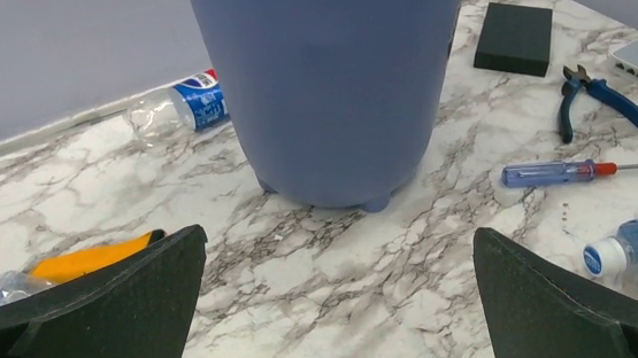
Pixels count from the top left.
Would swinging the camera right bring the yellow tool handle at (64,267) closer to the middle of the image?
No
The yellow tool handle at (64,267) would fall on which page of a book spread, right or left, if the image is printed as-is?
Left
